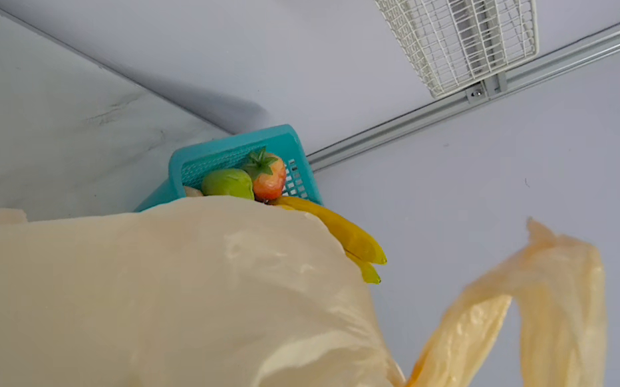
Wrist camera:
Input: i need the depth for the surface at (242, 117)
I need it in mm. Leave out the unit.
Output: 743
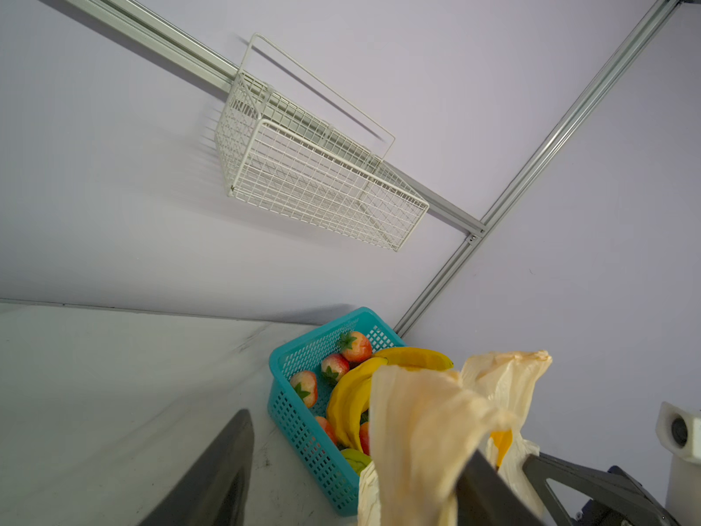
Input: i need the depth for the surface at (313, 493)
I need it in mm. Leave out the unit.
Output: 440
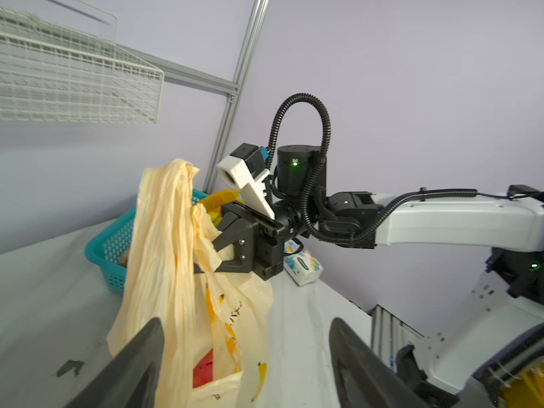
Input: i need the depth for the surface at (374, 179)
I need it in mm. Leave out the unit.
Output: 695
